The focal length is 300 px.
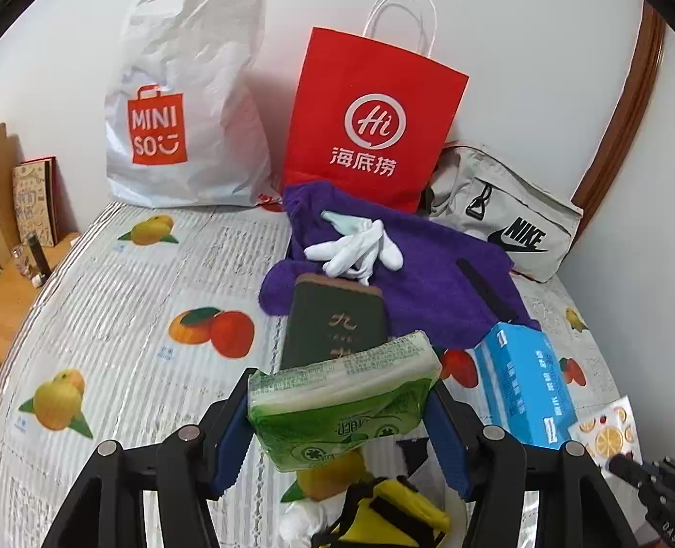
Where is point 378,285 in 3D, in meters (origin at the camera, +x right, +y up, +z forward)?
(0.048, -0.014, 0.348)

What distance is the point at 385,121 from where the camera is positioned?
0.377 meters

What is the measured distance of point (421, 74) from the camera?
1.085 feet

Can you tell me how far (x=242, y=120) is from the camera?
0.322 m

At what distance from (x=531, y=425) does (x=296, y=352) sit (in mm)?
217

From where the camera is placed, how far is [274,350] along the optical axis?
0.859 ft

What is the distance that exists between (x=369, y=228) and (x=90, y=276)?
34.5 centimetres

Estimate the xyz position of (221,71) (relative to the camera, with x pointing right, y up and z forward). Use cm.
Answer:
(-12.5, 22.3, 25.1)

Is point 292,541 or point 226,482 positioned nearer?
point 226,482

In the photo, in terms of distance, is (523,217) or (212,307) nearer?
(212,307)

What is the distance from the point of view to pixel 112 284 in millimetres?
258

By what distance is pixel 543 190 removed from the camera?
44.4 cm

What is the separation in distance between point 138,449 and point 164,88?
1.107 feet

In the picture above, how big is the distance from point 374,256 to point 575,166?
25.61 inches

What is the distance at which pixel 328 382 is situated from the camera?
0.095m

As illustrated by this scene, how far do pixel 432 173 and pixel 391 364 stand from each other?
458 mm

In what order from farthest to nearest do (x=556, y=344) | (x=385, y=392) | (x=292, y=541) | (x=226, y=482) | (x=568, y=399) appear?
(x=556, y=344) > (x=568, y=399) > (x=292, y=541) > (x=385, y=392) > (x=226, y=482)

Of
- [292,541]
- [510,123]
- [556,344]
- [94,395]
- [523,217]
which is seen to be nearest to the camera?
[292,541]

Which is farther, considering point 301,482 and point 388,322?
point 388,322

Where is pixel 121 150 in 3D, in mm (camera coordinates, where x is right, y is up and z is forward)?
(-281, 169, 291)

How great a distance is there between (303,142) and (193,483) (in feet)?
1.385

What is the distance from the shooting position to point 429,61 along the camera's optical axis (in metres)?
0.318

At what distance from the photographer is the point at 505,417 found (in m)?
0.235
